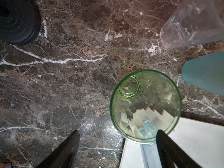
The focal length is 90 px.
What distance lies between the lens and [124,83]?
24.3 centimetres

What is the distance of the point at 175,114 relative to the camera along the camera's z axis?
108mm

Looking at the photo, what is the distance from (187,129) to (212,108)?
3.45 inches

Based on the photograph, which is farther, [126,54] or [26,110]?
[26,110]

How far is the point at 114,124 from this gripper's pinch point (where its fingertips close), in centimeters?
1.4

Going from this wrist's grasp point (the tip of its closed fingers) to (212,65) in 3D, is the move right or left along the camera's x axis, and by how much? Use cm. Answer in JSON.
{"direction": "right", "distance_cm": 16.2}

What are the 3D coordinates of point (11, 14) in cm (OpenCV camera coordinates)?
(-21.5, -14.1, 21.1)

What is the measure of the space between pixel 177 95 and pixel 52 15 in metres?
0.298

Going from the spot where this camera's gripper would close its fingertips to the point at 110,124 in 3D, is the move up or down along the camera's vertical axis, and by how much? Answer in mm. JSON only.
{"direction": "down", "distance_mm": 56}

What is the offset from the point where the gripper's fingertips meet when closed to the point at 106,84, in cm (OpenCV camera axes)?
(-2.0, -4.9, 14.8)

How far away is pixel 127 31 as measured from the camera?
225mm

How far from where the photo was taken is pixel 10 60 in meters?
0.246

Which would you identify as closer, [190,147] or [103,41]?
[103,41]

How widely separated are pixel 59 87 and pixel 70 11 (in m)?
0.173

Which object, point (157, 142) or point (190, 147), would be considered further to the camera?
point (190, 147)

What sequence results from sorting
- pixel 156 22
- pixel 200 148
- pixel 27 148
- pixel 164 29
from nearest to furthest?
pixel 164 29 → pixel 156 22 → pixel 200 148 → pixel 27 148

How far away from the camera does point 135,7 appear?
0.712 feet

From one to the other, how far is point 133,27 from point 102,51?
9.2 cm

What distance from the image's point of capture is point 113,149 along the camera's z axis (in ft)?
0.882

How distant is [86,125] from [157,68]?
0.235 m

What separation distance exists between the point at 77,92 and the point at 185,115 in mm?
297

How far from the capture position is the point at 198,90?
0.780 feet

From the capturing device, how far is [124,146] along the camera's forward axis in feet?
0.838

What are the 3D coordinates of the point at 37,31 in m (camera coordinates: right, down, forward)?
(-0.174, -0.117, 0.229)

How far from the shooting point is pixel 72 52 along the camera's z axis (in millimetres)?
237

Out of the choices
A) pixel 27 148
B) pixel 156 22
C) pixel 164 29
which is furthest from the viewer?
pixel 27 148

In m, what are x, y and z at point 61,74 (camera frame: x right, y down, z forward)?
(-0.127, -0.022, 0.246)
